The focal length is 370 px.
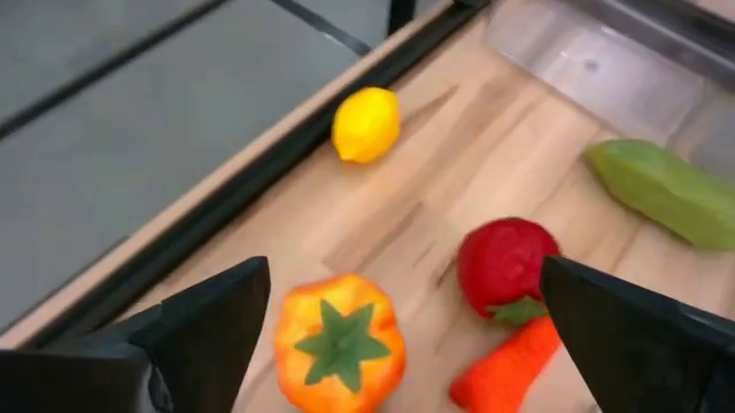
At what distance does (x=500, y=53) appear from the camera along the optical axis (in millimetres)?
379

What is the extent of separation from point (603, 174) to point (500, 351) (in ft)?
0.597

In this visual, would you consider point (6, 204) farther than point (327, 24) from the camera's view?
No

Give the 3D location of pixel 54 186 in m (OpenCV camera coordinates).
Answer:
(-1.028, -0.079, 1.194)

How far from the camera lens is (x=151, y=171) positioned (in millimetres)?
1231

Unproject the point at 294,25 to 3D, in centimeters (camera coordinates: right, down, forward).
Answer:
(-32.5, -78.4, 156.9)

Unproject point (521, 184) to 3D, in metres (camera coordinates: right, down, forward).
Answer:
(0.126, -0.022, 0.311)

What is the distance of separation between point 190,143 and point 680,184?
4.408ft

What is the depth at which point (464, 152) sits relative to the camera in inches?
12.69

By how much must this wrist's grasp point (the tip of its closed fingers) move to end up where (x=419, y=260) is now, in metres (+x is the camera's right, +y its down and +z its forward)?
(0.026, 0.018, 0.167)

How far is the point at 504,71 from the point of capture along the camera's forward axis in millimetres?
368

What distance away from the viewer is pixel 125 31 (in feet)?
4.966

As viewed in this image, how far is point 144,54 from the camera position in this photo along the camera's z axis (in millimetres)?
1460

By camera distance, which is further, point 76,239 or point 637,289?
point 76,239

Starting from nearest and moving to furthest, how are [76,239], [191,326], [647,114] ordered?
[191,326] → [647,114] → [76,239]

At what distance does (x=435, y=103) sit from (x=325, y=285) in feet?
0.696

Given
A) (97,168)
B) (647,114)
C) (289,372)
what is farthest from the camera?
(97,168)

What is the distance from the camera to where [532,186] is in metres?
0.311

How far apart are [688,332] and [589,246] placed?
0.836ft

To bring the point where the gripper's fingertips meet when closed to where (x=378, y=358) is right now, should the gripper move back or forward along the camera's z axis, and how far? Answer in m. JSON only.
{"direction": "forward", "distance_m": 0.086}

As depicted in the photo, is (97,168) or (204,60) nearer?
(97,168)

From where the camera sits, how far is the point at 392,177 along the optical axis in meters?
0.307

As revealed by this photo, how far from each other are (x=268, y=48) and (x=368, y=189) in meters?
1.420

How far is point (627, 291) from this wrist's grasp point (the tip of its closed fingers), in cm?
5.4

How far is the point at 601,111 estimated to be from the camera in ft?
1.151

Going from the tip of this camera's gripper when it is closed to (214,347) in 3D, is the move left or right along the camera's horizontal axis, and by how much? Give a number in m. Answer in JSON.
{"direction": "left", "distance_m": 0.043}

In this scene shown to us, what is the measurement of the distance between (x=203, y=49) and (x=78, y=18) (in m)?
0.571
